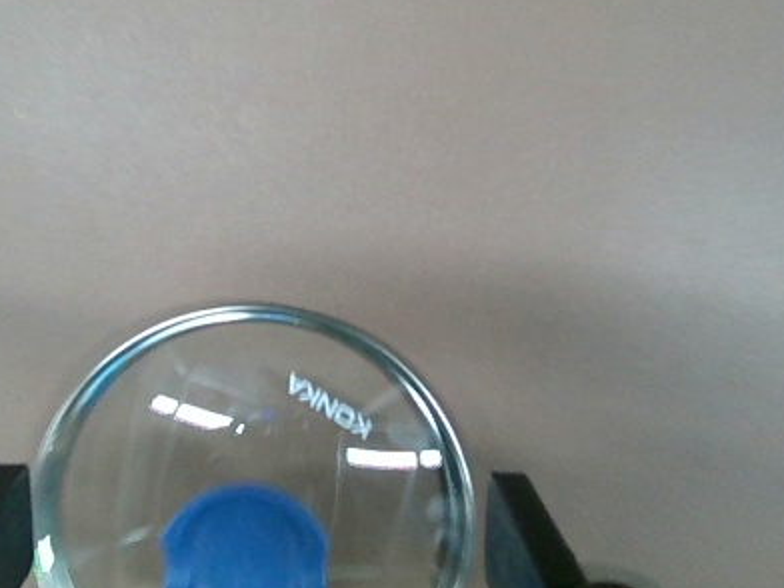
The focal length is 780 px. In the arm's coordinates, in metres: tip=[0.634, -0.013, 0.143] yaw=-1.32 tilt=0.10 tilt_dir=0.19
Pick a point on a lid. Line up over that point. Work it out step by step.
Lid: at (255, 503)
Where the gripper would land: (281, 384)
Gap right in the picture ≈ -0.007 m
Gap up in the picture ≈ -0.028 m
Picture right, in the arm's axes = (cos(yaw), sin(yaw)) = (cos(-1.32), sin(-1.32)) = (0.248, -0.969)
Picture up, in the arm's axes = (-sin(yaw), cos(yaw)) = (0.969, 0.248)
Move = gap right × picture right + gap up × picture up = -0.007 × (0.248, -0.969) + (-0.028) × (0.969, 0.248) = (-0.029, 0.000) m
New position = tip + move = (0.634, -0.013) + (-0.029, 0.000) = (0.605, -0.013) m
Distance to move = √((-0.029)² + 0.000²) = 0.029 m
Already lined up (within 0.02 m)? 0.029 ≥ 0.02, so no
